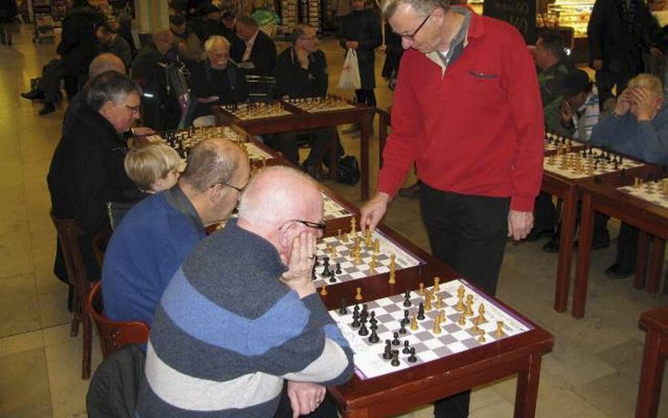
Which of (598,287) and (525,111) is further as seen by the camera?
(598,287)

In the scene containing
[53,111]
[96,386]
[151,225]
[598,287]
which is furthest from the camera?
[53,111]

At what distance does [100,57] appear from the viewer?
517 cm

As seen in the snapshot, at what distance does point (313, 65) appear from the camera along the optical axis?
265 inches

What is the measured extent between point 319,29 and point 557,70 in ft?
42.8

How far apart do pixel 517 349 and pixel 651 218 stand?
5.69 feet

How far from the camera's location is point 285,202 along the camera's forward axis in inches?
69.3

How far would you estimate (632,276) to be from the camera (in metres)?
4.61

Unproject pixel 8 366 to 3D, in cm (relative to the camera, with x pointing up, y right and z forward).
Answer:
(-86, -177, 365)

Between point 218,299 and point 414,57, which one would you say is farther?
point 414,57

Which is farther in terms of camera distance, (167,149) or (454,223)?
(167,149)

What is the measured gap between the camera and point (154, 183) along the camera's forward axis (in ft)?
10.8

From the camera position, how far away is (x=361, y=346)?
2141 mm

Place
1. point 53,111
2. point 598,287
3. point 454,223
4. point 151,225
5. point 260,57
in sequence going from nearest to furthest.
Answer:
point 151,225
point 454,223
point 598,287
point 260,57
point 53,111

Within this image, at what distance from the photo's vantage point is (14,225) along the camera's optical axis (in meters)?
5.61

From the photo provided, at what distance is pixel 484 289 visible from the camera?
280cm

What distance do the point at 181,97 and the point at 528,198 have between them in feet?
14.5

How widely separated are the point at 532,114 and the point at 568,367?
5.39 ft

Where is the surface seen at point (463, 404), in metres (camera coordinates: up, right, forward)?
(-0.82, 0.55, 2.81)

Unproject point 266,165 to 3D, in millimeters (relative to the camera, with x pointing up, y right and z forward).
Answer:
(274, -422, 4215)

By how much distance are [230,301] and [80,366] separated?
8.14ft

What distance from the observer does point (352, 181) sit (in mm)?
6684

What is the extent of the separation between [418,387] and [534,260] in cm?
320
